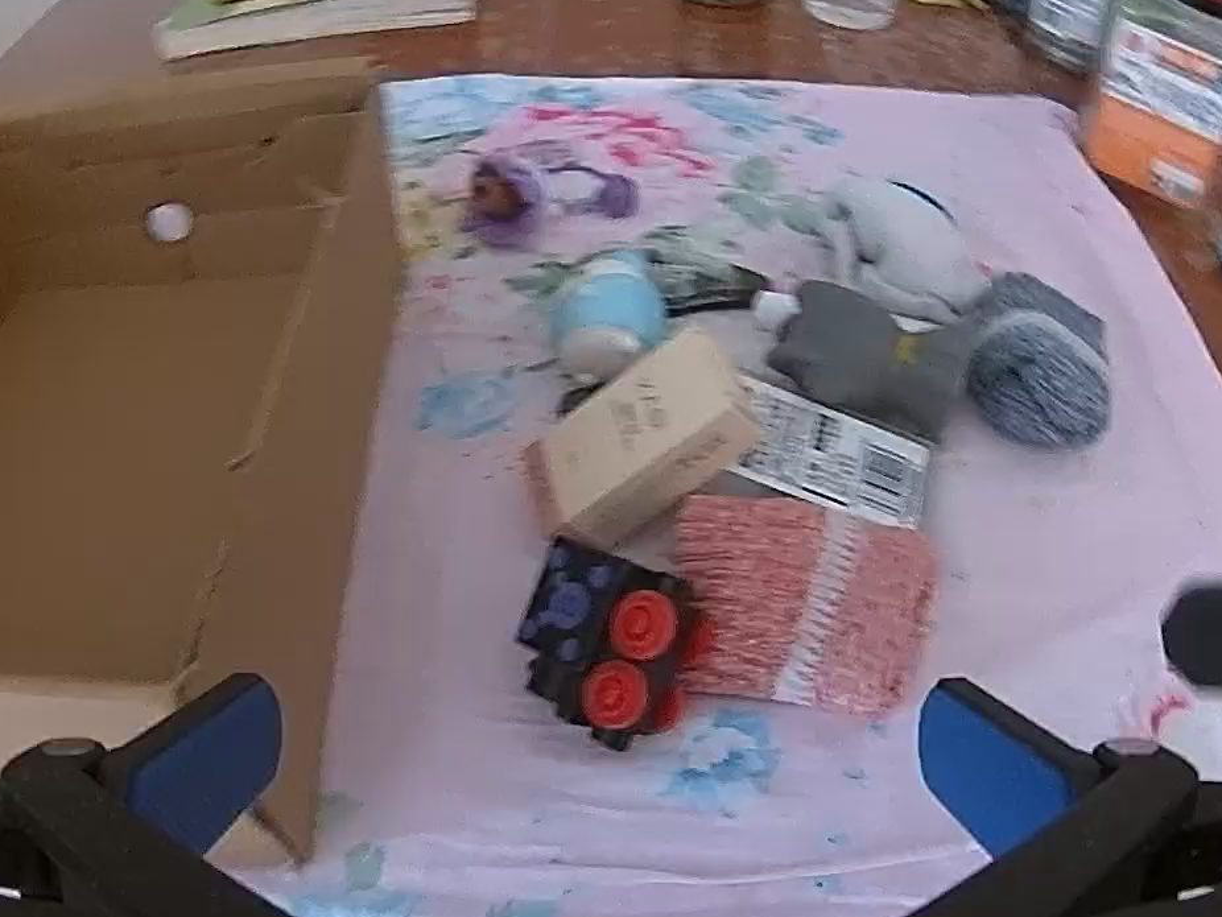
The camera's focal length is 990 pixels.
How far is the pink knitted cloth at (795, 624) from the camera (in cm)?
31.0
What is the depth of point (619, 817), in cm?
27.2
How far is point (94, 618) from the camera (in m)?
0.315
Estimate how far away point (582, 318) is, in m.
0.363
